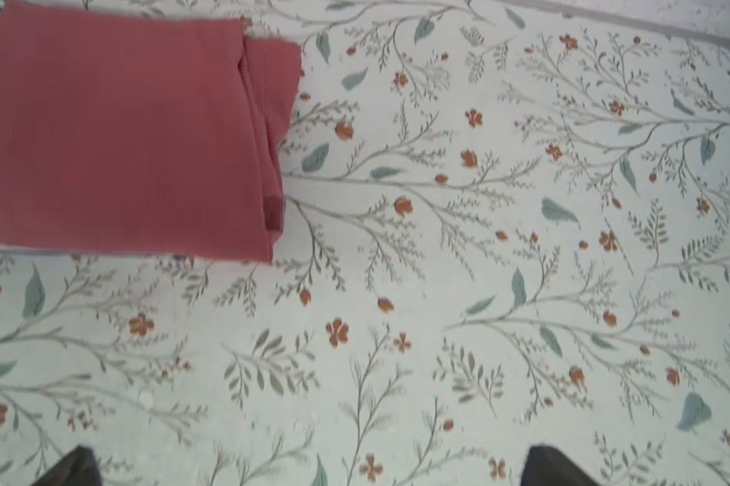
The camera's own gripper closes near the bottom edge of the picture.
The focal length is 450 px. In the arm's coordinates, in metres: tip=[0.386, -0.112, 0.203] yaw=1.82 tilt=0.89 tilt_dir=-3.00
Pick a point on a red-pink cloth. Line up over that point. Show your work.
Red-pink cloth: at (136, 118)
Going straight down, the gripper lands at: (275, 448)
Gap right in the image ≈ -0.092 m
Gap up in the image ≈ 0.170 m
Image right, in the arm's axes = (cos(yaw), sin(yaw)) = (cos(1.82), sin(1.82)) = (-0.247, 0.969)
Image up, in the arm's axes = (-sin(yaw), cos(yaw)) = (-0.969, -0.247)
Move = gap right × image right + gap up × image up = -0.092 × (-0.247, 0.969) + 0.170 × (-0.969, -0.247) = (-0.142, -0.131) m
Goal = tip + move = (0.386, -0.112) + (-0.142, -0.131) = (0.244, -0.243) m
Distance to move = √((-0.142)² + (-0.131)²) = 0.193 m
Lined up before moving (within 0.02 m)? 0.193 ≥ 0.02, so no
